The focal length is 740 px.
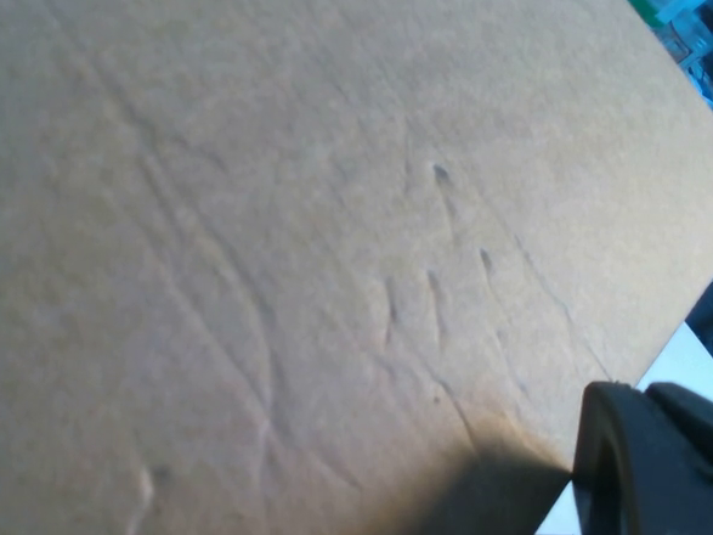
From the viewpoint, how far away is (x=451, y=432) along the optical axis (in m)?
0.135

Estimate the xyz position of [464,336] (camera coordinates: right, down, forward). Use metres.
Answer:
(0.022, 0.014, 0.148)

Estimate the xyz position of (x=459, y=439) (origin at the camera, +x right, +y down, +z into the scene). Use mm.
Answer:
(19, 32, 135)

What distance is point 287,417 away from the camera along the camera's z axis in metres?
0.116

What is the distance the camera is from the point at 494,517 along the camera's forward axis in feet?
0.432

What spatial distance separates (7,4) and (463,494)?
0.364 feet

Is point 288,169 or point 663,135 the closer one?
point 288,169

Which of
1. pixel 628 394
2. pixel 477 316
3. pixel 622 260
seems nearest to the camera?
pixel 628 394

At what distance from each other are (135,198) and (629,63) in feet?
0.643

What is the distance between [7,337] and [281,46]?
0.276ft

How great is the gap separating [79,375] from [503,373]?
0.084 meters

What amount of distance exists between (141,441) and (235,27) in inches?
3.37

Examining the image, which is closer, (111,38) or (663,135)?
(111,38)

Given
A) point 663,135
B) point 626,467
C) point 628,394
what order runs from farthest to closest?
point 663,135 > point 628,394 > point 626,467

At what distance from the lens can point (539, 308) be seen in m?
0.166

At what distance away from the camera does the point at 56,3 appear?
4.92 inches

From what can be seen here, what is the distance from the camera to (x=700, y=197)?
23.4 cm

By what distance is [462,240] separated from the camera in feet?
0.531

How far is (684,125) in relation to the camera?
0.254m

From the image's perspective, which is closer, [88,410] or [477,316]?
[88,410]

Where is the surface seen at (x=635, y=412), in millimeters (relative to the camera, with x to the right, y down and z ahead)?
(39, 20, 104)

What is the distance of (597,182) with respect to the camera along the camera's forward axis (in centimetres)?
20.5
